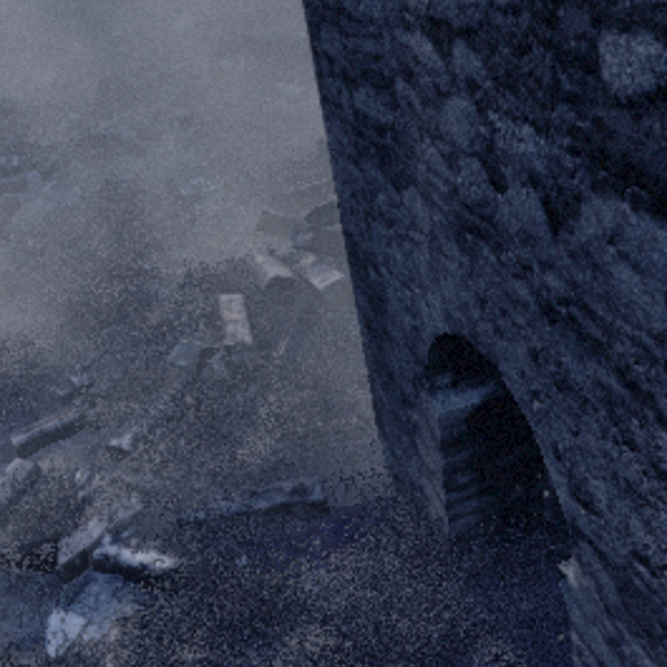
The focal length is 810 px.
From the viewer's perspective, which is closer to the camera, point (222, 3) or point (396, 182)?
point (396, 182)

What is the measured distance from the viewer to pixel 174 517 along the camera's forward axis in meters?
5.09

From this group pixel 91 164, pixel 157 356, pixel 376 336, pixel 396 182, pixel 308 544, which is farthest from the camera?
pixel 91 164

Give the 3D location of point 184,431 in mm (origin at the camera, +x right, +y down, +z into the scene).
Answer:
(-1005, 662, 5407)

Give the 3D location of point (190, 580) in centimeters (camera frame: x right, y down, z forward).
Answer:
(-80, 136, 443)

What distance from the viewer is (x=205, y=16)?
18291 mm

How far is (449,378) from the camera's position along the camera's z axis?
3.71m

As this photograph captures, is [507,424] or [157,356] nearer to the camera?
[507,424]

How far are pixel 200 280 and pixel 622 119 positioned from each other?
6.05m

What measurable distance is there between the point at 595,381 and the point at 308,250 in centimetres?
499

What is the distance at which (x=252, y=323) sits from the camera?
652 centimetres

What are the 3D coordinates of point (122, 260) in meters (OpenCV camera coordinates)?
(-2.09, -0.72, 7.89)

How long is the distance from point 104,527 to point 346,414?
5.68ft

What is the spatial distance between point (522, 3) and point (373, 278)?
2.20m

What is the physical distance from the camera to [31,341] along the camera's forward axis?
6.86 metres

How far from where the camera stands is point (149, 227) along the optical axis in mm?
8842

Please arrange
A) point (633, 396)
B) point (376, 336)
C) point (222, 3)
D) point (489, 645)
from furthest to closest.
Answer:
point (222, 3), point (376, 336), point (489, 645), point (633, 396)

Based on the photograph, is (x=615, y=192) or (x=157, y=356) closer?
(x=615, y=192)

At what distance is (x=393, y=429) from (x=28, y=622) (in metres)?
2.42

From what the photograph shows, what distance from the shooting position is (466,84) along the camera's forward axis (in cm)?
233

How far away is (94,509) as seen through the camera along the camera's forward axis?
5.07m

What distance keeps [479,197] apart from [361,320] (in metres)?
2.16

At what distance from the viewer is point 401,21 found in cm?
266
